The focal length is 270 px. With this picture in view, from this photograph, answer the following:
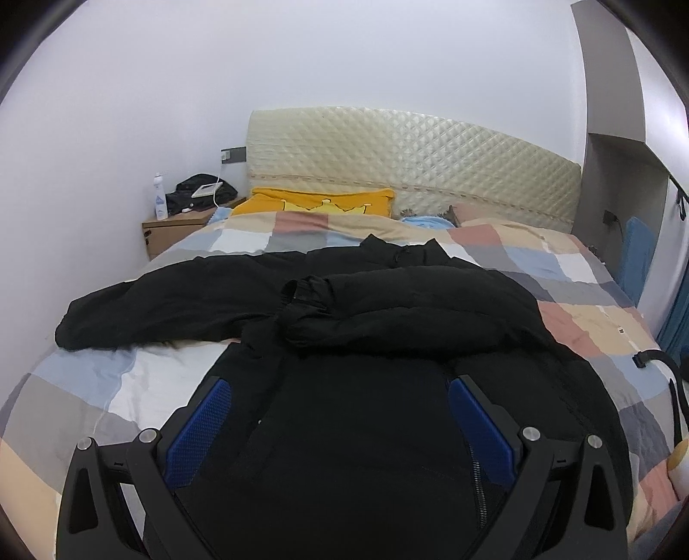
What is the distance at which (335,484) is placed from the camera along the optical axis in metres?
0.181

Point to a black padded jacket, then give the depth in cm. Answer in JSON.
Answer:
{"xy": [345, 388], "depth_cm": 28.6}

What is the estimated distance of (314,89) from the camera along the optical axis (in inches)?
38.65

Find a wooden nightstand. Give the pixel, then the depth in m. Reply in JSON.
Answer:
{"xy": [172, 230], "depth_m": 1.009}

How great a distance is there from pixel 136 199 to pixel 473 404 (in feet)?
4.748

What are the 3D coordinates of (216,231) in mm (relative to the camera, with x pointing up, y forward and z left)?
(245, 839, 445)

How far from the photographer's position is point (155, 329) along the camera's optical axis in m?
0.352

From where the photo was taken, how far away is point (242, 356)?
0.305 meters

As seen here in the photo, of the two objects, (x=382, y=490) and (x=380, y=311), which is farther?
(x=380, y=311)

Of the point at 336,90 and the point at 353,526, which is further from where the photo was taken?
the point at 336,90

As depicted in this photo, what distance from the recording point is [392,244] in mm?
657

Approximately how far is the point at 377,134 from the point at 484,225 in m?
0.610

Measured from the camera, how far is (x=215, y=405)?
0.093 metres

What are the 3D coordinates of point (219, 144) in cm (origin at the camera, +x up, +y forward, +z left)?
(87.7, 118.0, 68.7)

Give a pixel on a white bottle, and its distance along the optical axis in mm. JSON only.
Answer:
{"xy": [160, 202], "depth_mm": 966}

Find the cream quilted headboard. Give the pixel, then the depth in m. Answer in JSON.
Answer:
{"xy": [414, 159], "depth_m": 1.040}

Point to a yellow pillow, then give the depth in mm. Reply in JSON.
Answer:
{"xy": [318, 202], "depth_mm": 968}

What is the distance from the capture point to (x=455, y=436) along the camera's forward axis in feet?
0.706

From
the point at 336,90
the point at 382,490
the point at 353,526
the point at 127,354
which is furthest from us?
the point at 336,90

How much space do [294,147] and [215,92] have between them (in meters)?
0.666

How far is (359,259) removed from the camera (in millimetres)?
563

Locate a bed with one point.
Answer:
(581, 310)

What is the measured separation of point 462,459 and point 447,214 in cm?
113.5
